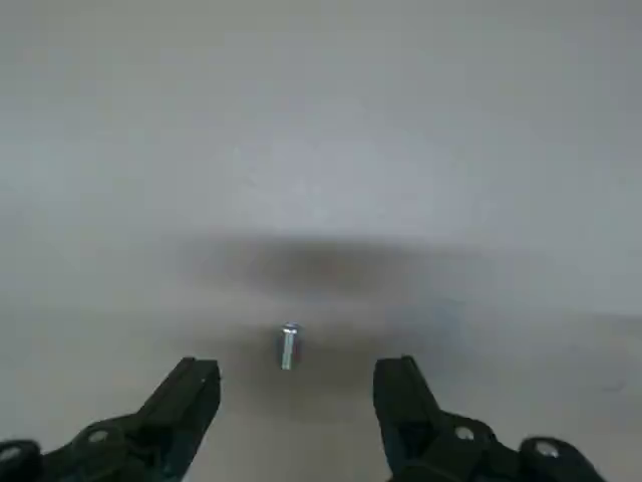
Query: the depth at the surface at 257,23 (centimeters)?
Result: Estimated at 24 cm.
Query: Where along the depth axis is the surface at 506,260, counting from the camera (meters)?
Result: Roughly 0.24 m.
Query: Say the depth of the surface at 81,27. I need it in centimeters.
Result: The depth is 24 cm.
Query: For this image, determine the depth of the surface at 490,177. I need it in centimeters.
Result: The camera is 24 cm from the surface at 490,177.
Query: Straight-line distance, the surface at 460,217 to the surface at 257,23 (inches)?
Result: Somewhere around 7 in.
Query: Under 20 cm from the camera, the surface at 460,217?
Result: no
